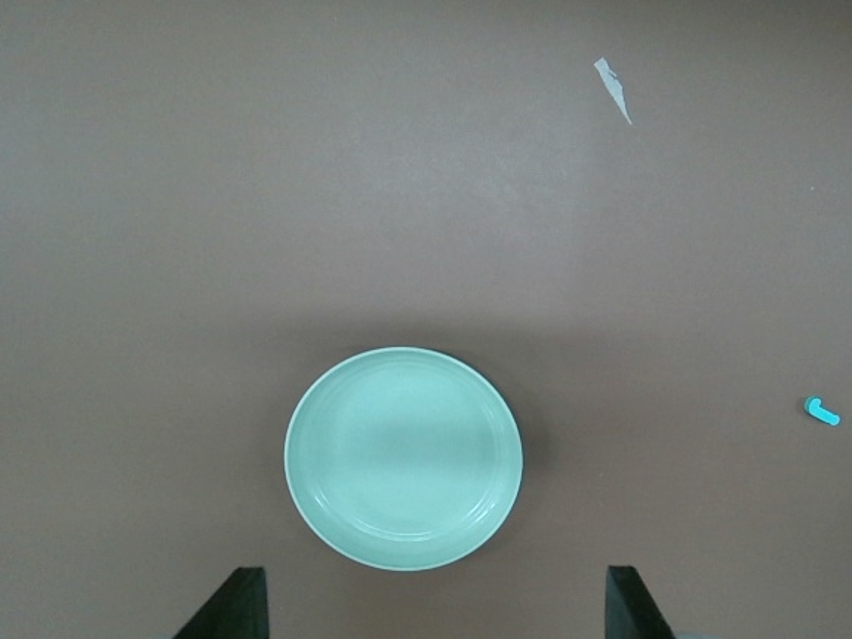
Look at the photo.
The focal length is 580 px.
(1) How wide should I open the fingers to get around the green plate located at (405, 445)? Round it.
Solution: 8 in
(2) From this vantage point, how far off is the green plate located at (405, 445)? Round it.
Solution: 20 in
